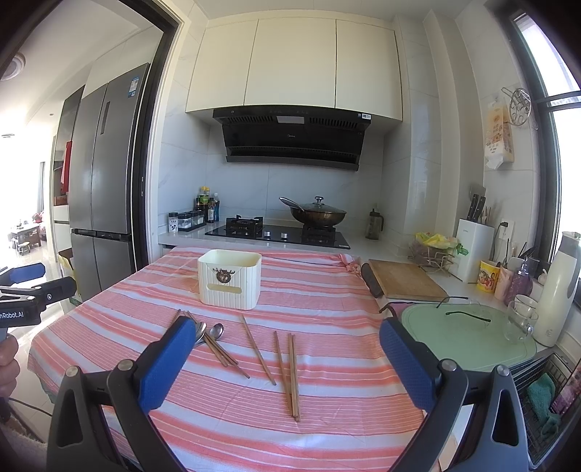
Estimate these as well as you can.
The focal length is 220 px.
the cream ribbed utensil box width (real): 165 mm
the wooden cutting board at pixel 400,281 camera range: 634 mm
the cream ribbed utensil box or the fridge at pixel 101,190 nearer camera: the cream ribbed utensil box
